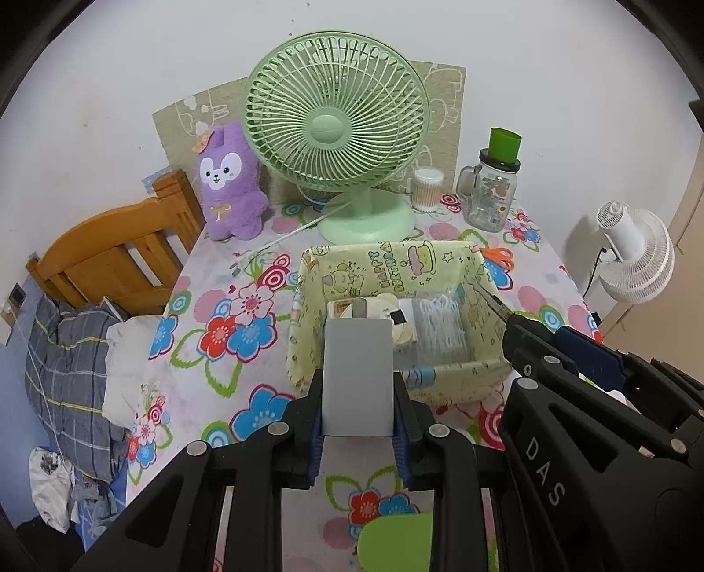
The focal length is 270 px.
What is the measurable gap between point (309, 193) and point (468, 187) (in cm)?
31.7

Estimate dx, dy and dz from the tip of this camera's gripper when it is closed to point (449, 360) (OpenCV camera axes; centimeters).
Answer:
(10.5, 2.3, 15.1)

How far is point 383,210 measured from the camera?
44.6 centimetres

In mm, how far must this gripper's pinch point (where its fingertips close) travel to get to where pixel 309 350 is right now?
121

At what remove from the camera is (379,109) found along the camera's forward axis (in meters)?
0.213

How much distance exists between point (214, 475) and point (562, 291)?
0.485 metres

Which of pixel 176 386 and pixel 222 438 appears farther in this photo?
pixel 176 386

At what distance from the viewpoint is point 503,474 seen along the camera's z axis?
0.056 metres

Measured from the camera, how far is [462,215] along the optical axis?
18.54 inches

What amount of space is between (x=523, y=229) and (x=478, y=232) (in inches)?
4.32

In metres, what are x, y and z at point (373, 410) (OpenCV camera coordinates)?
(0.006, 0.034, 0.086)

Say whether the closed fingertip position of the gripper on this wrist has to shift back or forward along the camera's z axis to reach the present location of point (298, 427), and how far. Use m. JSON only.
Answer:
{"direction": "back", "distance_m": 0.054}

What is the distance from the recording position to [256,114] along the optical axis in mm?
231

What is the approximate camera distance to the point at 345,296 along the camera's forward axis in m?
0.336

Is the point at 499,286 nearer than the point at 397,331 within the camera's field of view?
No

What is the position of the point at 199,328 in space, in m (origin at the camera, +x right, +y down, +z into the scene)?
(-0.230, 0.031, 0.351)

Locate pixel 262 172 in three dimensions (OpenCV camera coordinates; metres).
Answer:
(-0.185, -0.271, 0.471)

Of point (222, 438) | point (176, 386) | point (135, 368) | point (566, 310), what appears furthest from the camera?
point (135, 368)

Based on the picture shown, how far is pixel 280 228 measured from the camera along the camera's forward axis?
0.475 metres

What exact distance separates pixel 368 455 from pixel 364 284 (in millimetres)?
193

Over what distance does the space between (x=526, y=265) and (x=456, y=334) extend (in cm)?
21.9

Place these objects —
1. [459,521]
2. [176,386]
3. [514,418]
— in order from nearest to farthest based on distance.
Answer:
[459,521] < [514,418] < [176,386]

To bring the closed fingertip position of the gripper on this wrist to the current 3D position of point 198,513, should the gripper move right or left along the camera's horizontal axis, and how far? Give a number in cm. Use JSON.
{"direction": "left", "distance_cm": 3.6}

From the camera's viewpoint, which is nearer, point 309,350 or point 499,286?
point 309,350

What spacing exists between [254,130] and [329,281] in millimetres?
209

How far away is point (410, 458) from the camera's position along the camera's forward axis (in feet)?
0.223

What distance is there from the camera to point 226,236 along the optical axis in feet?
1.519
